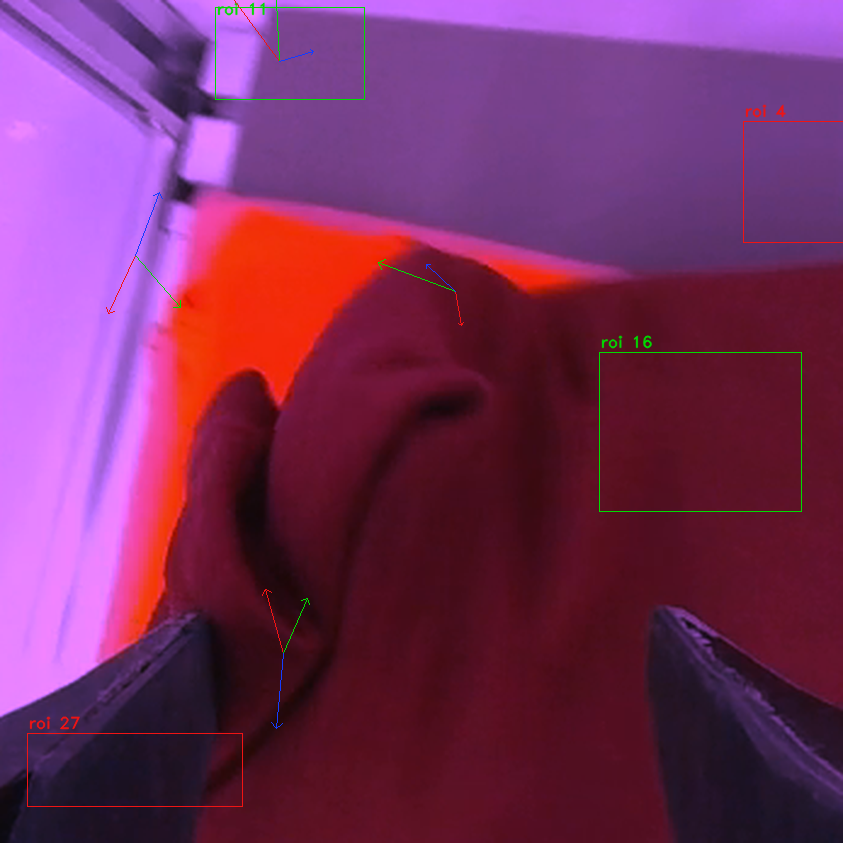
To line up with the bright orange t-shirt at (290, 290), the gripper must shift left.
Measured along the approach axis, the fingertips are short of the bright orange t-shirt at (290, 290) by 119 millimetres.
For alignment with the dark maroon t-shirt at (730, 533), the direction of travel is right.
